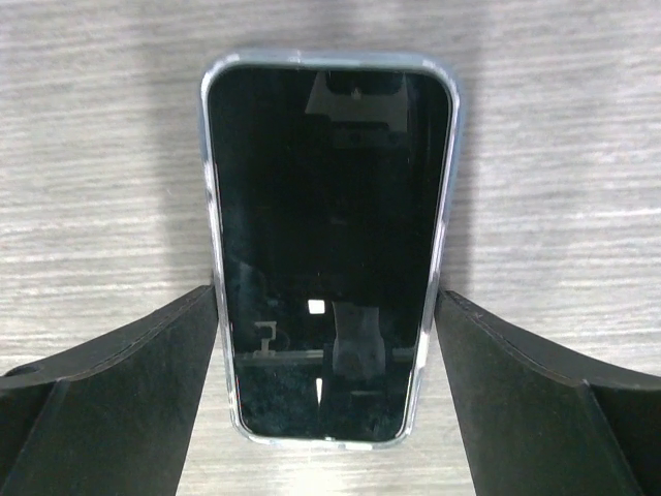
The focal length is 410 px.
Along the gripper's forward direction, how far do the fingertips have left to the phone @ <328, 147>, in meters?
0.018 m in the pointing direction.

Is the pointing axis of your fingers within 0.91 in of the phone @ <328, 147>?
No.

